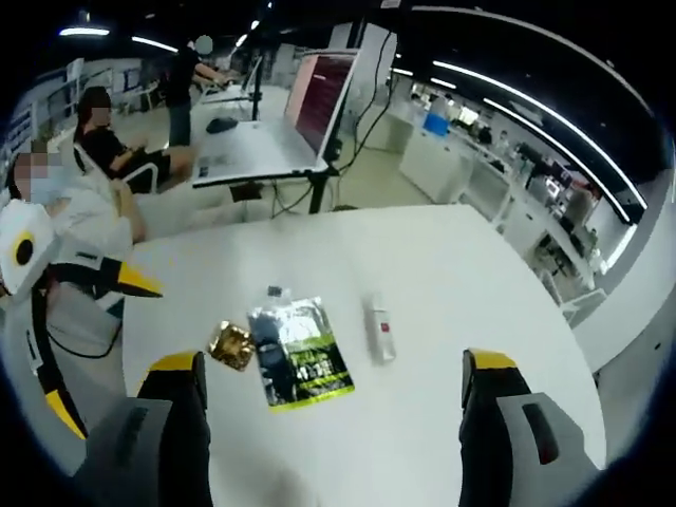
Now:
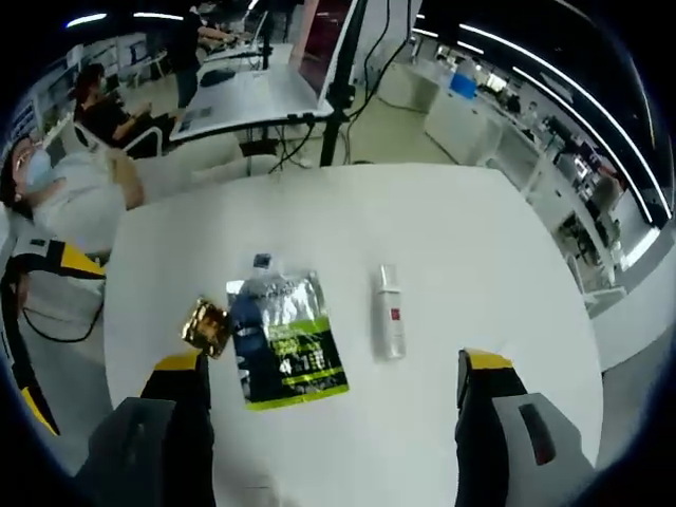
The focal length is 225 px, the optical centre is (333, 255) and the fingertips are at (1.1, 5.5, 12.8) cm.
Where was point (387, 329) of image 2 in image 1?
[379, 339]
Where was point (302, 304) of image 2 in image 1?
[311, 324]
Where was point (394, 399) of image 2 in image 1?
[392, 396]
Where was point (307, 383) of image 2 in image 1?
[321, 386]
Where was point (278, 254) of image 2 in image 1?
[286, 284]
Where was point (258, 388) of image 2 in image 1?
[280, 392]
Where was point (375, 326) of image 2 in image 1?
[370, 338]
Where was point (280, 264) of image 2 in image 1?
[288, 293]
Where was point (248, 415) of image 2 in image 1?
[272, 416]
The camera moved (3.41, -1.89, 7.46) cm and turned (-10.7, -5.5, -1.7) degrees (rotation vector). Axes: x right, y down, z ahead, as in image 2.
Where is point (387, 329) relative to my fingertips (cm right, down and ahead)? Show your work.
Match in image 1: (379, 339)
Lens distortion: too large to triangulate
Depth by eye ≈ 24.4 cm
Right of the camera ≈ 6.2 cm
Down from the camera ≈ 8.5 cm
From the fingertips = (right, down, depth) - fingertips = (6.2, 8.5, 24.4) - (1.1, 5.5, 12.8) = (5.1, 3.0, 11.6) cm
If I closed now, would that point be between the fingertips? no
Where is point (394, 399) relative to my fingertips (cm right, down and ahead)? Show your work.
Match in image 1: (392, 396)
Lens distortion: significant, but it mostly cancels in the depth
Corrected for the turn = (392, 396) rotated by (10.7, 5.5, 1.7) degrees = (406, 348)
Shift in y = 348 - 399 = -51 px
Pixels from centre = 348 - 255 = 93 px
Depth = (focal length · move down - pixels from centre · move ahead) / shift = (225 · (-1.89) - 93 · 7.46) / (-51) = (-425.25 - 693.78) / (-51) = -1119.03 / (-51) = 21.9 cm
Right of the camera ≈ 7.2 cm
Down from the camera ≈ 17.1 cm
From the fingertips = (right, down, depth) - fingertips = (7.2, 17.1, 21.9) - (1.1, 5.5, 12.8) = (6.1, 11.6, 9.1) cm
If I closed now, would that point be between the fingertips? no
